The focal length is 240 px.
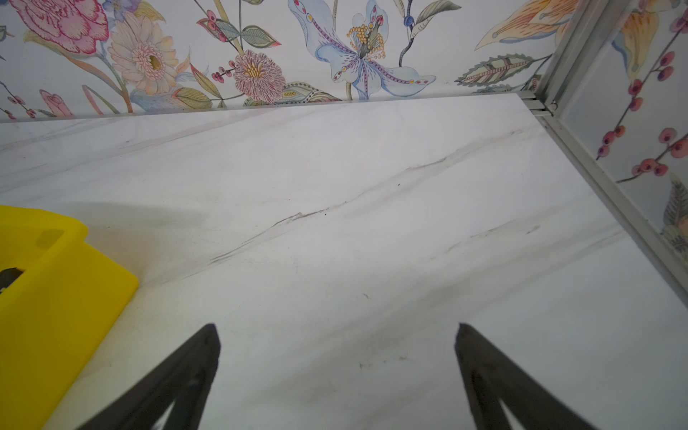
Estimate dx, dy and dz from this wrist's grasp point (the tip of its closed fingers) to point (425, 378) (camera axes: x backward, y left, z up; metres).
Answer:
(-0.061, -0.056, -0.051)

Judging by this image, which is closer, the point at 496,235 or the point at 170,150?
the point at 496,235

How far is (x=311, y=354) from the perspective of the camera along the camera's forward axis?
0.561ft

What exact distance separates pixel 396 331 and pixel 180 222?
0.802ft

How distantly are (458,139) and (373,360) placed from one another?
0.878 feet

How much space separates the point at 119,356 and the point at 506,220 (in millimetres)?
341

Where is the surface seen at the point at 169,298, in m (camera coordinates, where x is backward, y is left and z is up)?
(-0.208, 0.146, -0.071)

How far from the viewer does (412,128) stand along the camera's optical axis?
336mm

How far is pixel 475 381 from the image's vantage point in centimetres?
8.5

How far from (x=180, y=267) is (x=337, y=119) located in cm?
27.5

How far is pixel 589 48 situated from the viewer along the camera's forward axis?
0.322 m

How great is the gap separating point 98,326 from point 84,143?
38.0 cm

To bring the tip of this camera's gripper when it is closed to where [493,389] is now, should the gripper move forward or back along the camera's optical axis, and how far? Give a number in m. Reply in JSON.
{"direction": "back", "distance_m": 0.019}

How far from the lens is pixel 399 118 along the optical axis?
35.4 centimetres

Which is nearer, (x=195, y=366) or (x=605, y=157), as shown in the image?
(x=195, y=366)

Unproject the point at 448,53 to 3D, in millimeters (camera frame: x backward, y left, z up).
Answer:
(-371, -171, 226)

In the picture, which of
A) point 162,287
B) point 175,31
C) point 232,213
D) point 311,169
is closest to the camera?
point 162,287

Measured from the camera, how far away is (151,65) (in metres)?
0.412

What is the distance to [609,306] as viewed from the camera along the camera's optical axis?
0.173 metres

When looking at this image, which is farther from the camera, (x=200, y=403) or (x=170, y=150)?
(x=170, y=150)

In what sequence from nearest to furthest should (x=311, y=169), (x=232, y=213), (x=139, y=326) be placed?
1. (x=139, y=326)
2. (x=232, y=213)
3. (x=311, y=169)

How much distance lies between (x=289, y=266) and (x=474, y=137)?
0.896 ft

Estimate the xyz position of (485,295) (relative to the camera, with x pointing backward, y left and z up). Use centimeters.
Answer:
(-18.6, -11.3, -6.1)

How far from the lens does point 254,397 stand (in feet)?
0.519

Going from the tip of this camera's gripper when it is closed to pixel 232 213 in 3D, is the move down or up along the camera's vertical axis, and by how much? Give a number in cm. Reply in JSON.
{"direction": "up", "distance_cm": 4.8}

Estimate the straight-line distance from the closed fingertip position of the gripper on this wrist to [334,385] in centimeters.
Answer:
8.5

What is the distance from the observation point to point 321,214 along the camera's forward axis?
0.830 ft
